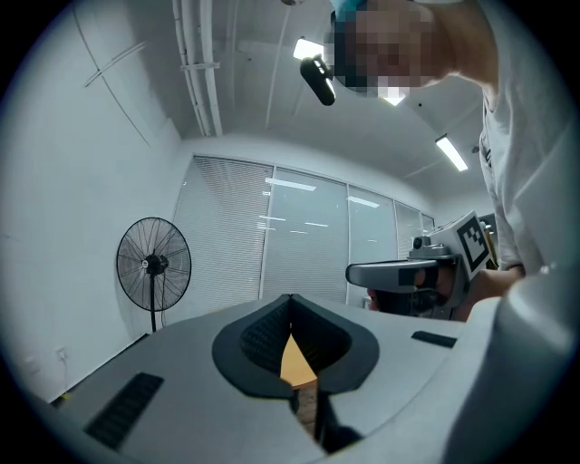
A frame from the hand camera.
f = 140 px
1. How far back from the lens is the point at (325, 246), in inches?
Estimated at 70.7 in.
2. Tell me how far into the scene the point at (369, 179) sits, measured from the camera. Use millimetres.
Its depth is about 2235 mm.
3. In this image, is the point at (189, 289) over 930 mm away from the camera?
Yes
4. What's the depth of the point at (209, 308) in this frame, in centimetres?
I'd say 133.6 cm.
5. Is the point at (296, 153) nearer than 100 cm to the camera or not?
No
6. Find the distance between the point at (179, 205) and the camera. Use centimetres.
142.0 cm from the camera.
